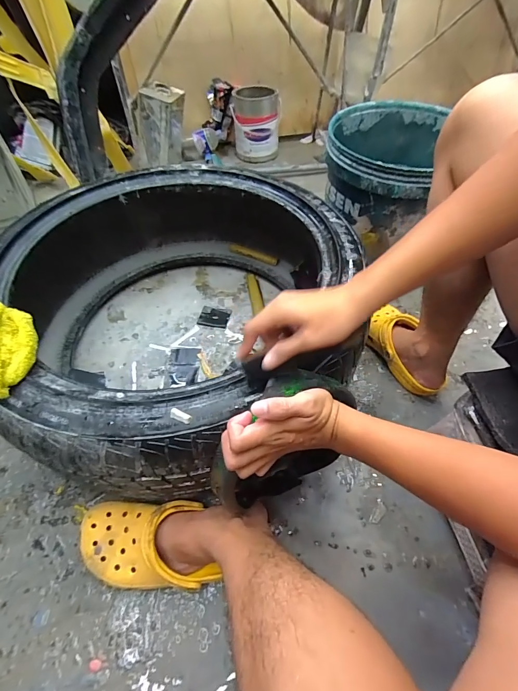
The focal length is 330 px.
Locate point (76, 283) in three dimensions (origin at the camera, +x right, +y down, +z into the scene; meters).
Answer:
(-0.455, -0.153, 0.812)

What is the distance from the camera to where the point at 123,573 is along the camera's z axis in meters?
0.456

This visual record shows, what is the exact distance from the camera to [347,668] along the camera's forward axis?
203 millimetres

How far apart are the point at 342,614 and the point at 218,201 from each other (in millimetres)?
750

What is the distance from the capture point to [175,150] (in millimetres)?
1275

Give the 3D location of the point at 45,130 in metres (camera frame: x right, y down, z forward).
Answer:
(-0.735, -0.739, 1.124)

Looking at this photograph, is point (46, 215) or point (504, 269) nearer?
point (504, 269)

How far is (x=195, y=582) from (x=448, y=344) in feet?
1.770

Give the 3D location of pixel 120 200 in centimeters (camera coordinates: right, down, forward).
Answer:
(-29.6, -31.0, 69.8)

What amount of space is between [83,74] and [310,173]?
74.2cm

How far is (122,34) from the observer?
833 millimetres

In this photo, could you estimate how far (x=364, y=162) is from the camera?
1.919 feet

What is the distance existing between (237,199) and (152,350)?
15.30 inches

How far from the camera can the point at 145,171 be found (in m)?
0.714

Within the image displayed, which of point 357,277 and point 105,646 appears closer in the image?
point 357,277

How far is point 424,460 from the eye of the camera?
0.265 m

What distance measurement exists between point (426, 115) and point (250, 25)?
741 millimetres

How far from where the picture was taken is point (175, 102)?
106.3 cm

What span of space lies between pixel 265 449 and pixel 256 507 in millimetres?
200

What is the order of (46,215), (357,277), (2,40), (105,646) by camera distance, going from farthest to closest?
1. (2,40)
2. (46,215)
3. (105,646)
4. (357,277)

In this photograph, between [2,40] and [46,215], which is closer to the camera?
[46,215]

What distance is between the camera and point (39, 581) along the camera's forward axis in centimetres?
48.5

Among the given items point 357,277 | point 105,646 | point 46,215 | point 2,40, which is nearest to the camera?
point 357,277
